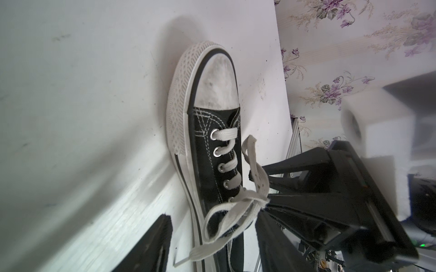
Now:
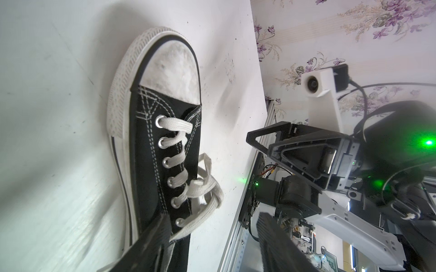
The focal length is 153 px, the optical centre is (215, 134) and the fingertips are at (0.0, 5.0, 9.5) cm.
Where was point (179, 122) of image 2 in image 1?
[229, 132]
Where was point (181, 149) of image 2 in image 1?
[233, 155]
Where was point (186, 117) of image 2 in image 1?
[232, 122]
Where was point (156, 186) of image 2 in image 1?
[215, 189]
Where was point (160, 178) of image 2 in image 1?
[217, 181]
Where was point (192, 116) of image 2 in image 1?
[236, 120]
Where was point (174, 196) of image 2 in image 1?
[231, 196]
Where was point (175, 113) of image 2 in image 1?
[225, 124]
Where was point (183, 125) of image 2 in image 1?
[232, 133]
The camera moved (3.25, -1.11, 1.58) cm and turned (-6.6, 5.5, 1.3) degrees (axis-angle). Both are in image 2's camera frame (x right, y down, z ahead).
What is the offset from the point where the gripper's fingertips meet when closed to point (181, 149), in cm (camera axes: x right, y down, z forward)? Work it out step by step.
In image 1: (233, 155)
Lens distortion: small
Corrected for the turn = (233, 155) rotated by (6.6, -5.5, -1.3) degrees = (218, 137)
Shift in x = 218 − 181 = 37 px
Pixels from centre = 218 − 215 = 3 px
Depth = (focal length × move right − pixels from centre × move ahead) / shift = (153 × 3.25 − 3 × 1.58) / 37 = (497.25 − 4.74) / 37 = 492.51 / 37 = 13.3 cm
Right of the camera = (x − centre x) × depth / focal length = (181 − 215) × 13.3 / 153 = -3.0 cm
Down from the camera = (y − centre y) × depth / focal length = (149 − 134) × 13.3 / 153 = 1.3 cm
From the fingertips = (right, down, depth) − fingertips = (-3.0, 1.3, 13.3) − (0.0, 5.0, 9.5) = (-3.0, -3.7, 3.8) cm
Between the fingers? no
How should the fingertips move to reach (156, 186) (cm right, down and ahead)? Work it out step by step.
In image 1: (215, 189)
Lens distortion: small
Corrected for the turn = (215, 189) rotated by (6.6, -5.5, -1.3) degrees = (202, 170)
Shift in x = 202 − 156 = 46 px
Pixels from centre = 202 − 215 = -13 px
Depth = (focal length × move right − pixels from centre × move ahead) / shift = (153 × 3.25 − (-13) × 1.58) / 46 = (497.25 − (-20.54)) / 46 = 517.79 / 46 = 11.3 cm
Right of the camera ≈ -4.3 cm
Down from the camera ≈ 3.7 cm
From the fingertips = (right, down, depth) − fingertips = (-4.3, 3.7, 11.3) − (0.0, 5.0, 9.5) = (-4.3, -1.3, 1.8) cm
Between the fingers? no
